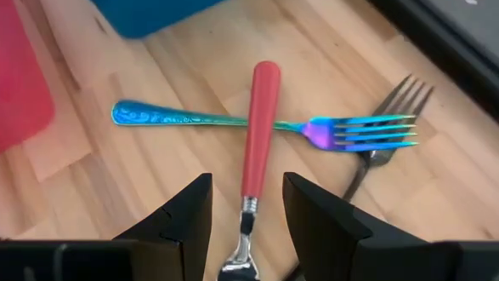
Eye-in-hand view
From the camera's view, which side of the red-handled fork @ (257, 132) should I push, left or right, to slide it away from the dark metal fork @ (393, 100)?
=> Right.
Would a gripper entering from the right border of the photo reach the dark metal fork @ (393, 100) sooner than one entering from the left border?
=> Yes.
